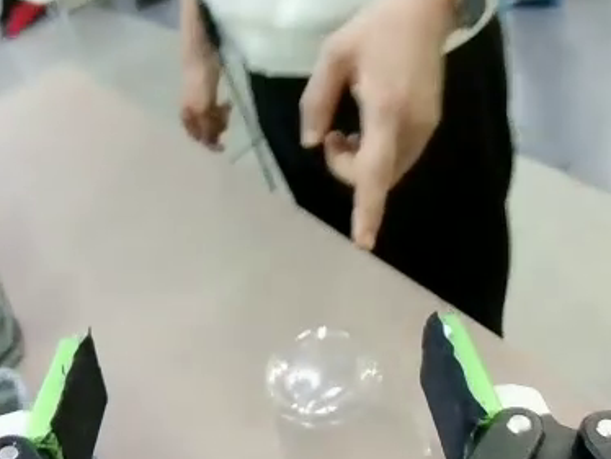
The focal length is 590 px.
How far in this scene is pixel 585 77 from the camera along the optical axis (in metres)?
2.01

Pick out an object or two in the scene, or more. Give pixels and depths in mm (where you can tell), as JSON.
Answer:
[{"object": "table", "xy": [133, 250], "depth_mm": 568}, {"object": "clear plastic cup", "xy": [330, 422]}]

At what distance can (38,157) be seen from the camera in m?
0.78

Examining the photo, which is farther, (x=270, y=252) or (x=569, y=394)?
(x=270, y=252)

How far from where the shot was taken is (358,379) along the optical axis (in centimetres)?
40.3

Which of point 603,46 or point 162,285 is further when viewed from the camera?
point 603,46

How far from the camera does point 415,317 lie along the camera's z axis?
0.43 m

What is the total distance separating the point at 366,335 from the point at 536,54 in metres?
2.11

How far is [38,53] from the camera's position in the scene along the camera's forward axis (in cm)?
398.8

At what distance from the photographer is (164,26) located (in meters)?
3.39

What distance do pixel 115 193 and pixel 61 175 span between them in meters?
0.12

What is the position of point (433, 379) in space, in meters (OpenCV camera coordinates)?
(0.030, 0.035, 0.133)

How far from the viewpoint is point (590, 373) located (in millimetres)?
1208

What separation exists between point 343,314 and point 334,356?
0.04 m

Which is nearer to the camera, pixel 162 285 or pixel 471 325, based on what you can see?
pixel 471 325

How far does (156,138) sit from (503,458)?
0.69 metres

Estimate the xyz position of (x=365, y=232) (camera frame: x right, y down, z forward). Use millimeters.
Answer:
(37, 2, 369)

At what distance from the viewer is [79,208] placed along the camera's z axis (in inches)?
25.55
